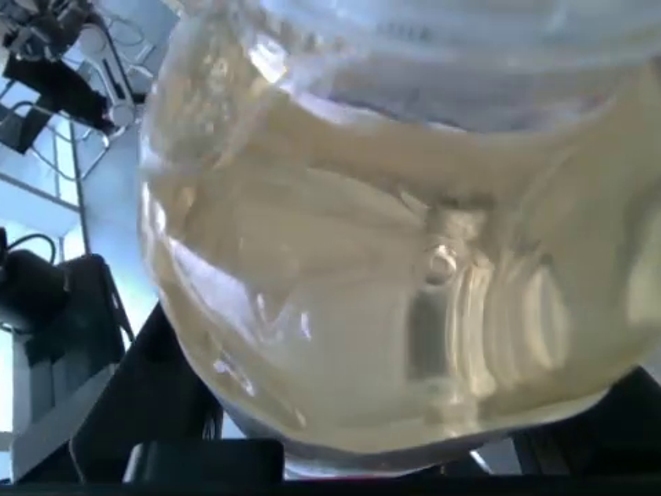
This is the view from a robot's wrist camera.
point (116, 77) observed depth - 1.85 m
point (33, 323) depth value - 0.54 m
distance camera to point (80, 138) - 3.15 m
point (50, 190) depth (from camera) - 2.75 m
